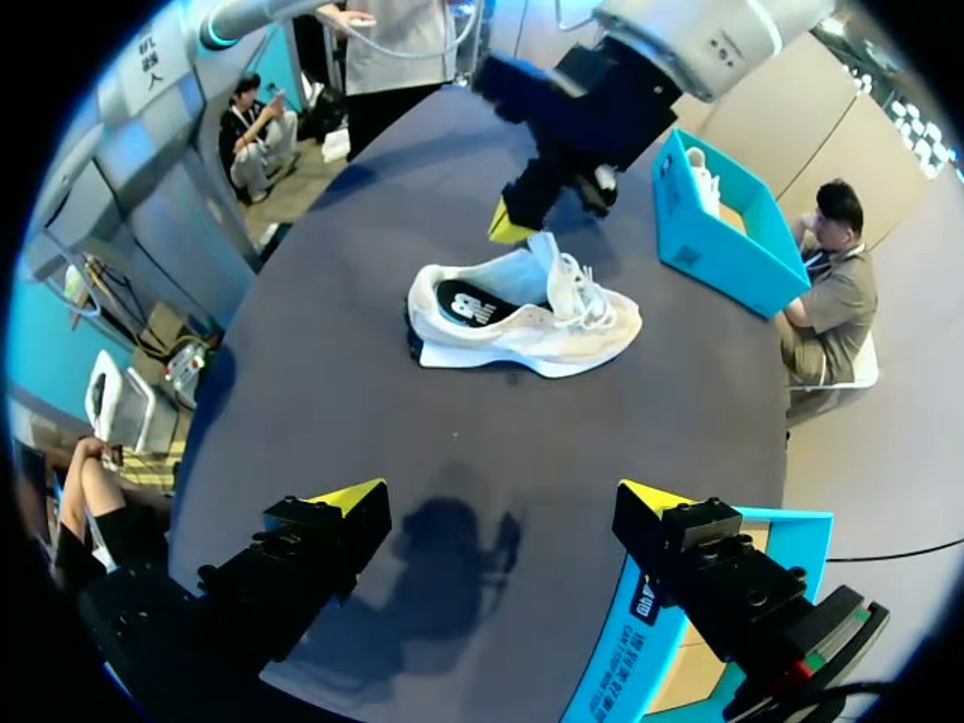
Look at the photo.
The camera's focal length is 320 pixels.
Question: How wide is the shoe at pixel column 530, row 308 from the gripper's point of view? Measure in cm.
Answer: 14.1 cm

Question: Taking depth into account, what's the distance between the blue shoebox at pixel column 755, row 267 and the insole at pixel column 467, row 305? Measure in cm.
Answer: 50.0 cm

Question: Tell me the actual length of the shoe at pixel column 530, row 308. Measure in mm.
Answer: 248 mm

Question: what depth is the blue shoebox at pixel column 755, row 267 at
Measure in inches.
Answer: 16.0 in

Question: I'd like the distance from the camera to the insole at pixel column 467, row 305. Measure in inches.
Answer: 12.9 in

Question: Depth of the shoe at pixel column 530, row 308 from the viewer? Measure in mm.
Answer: 290 mm

